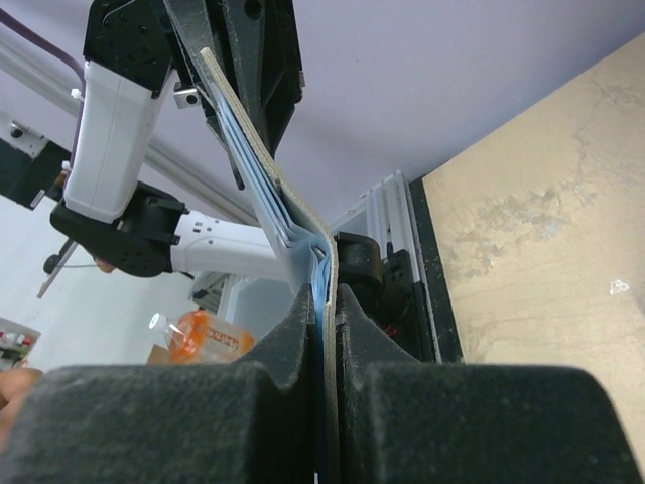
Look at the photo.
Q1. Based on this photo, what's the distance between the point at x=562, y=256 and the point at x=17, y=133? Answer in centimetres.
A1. 124.3 cm

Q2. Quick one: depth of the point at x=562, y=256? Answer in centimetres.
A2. 45.3 cm

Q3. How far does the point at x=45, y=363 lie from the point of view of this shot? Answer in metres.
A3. 2.304 m

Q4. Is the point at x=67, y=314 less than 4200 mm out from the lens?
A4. Yes

